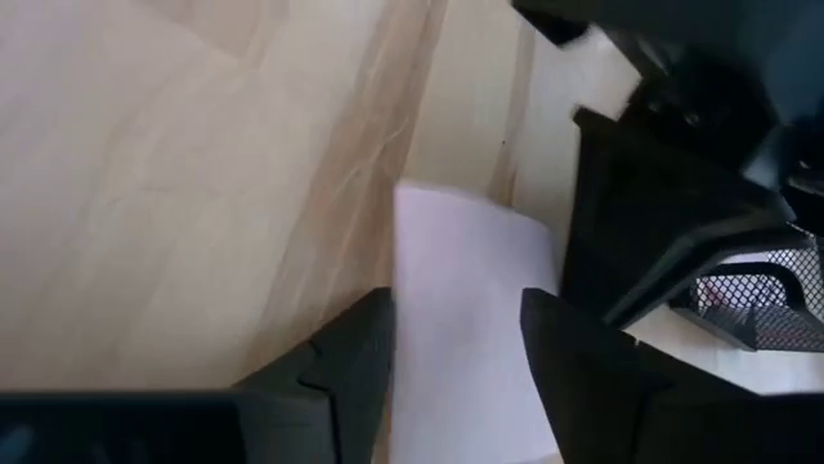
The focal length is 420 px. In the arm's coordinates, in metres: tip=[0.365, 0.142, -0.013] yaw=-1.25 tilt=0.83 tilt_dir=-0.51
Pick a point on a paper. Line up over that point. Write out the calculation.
Paper: pixel (473, 250)
Going straight down, the gripper lands at: (454, 305)
Gap right in the picture ≈ 0.006 m
Gap up in the picture ≈ 0.015 m
Picture right, in the arm's axes = (cos(yaw), sin(yaw)) = (cos(-1.25), sin(-1.25)) = (0.315, -0.949)
Picture up, in the arm's axes = (-sin(yaw), cos(yaw)) = (0.949, 0.315)
Move = gap right · picture right + gap up · picture up = 0.006 · (0.315, -0.949) + 0.015 · (0.949, 0.315) = (0.016, -0.001) m
New position = tip + move = (0.365, 0.142) + (0.016, -0.001) = (0.381, 0.141) m
Distance to move = √(0.016² + (-0.001)²) = 0.016 m
Lined up before moving (within 0.02 m)? 0.016 < 0.02, so yes
